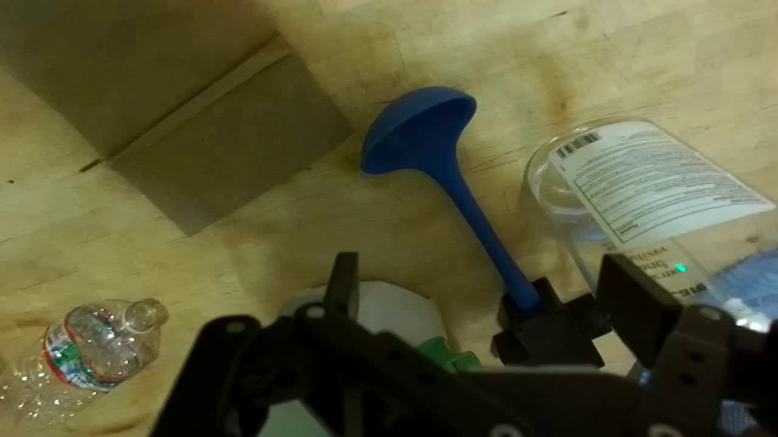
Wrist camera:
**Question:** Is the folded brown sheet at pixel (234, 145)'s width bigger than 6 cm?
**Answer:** yes

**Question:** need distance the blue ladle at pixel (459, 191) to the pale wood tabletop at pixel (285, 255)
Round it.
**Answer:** 16 cm

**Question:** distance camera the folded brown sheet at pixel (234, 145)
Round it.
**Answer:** 33 cm

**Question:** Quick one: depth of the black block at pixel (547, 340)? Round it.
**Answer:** 37 cm

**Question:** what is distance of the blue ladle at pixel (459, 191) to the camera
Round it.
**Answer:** 34 cm

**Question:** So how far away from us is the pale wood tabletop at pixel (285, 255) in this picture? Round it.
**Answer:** 38 cm

